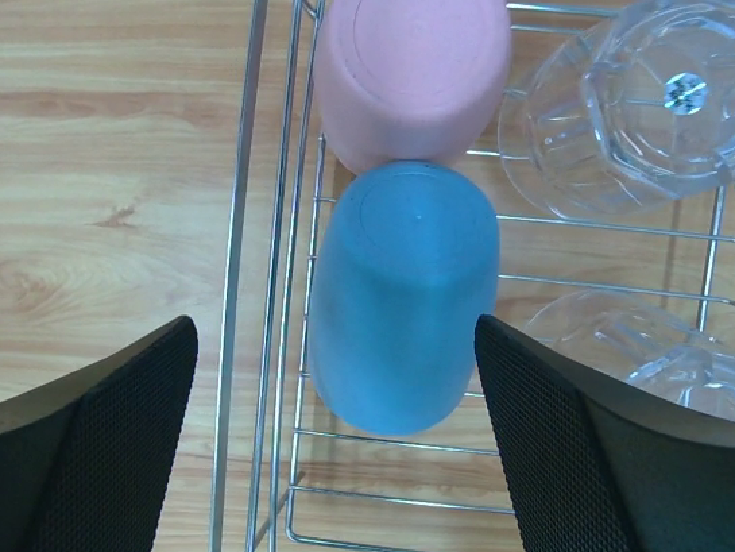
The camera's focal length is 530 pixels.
### After applying np.flipud to the image, which would appear lower, the pink cup near (413,54) or the blue cup near (406,292)?
The pink cup.

### If this photo were flipped upside down, would the blue cup near (406,292) appear above the pink cup near (413,54)?
Yes.

